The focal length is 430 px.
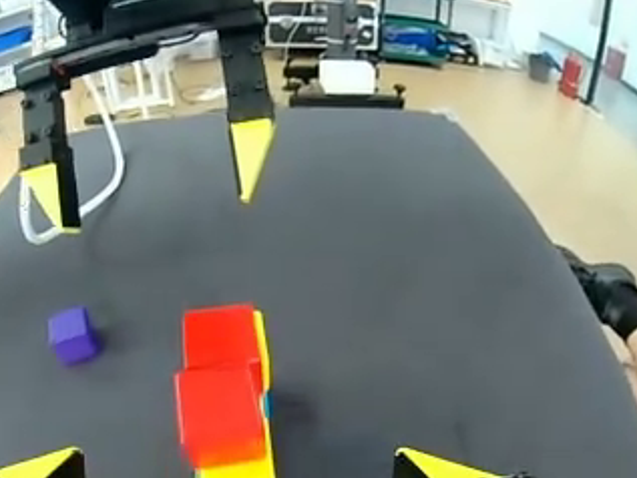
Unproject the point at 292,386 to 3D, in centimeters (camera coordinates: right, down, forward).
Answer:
(-1.7, 10.0, 27.7)

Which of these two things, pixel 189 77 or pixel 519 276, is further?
pixel 189 77

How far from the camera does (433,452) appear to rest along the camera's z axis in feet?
0.794

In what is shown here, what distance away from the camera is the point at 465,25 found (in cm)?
417.1

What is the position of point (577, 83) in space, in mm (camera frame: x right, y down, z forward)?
(2822, -1767, 3748)

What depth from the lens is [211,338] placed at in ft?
0.531

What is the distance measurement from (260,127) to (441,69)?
13.598ft

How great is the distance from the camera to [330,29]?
94.68 inches

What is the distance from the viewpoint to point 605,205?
6.984 feet

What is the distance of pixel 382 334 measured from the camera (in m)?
0.317

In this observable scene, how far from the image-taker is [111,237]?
0.393 meters

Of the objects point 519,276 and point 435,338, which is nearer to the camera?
point 435,338

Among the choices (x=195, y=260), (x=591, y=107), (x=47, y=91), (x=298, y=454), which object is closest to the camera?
(x=47, y=91)

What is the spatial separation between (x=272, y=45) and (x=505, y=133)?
2.103 meters

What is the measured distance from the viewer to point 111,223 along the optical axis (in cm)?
41.1

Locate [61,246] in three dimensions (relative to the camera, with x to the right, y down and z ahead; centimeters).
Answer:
(-26.3, 0.0, 38.3)

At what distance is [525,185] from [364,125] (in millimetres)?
1904

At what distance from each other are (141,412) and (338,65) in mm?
2520

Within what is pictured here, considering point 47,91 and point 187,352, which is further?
point 47,91

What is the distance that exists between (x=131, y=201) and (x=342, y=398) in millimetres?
321

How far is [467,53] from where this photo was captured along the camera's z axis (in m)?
4.111

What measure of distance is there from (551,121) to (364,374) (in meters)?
3.557

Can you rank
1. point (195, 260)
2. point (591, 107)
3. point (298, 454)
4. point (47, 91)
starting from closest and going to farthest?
1. point (47, 91)
2. point (298, 454)
3. point (195, 260)
4. point (591, 107)
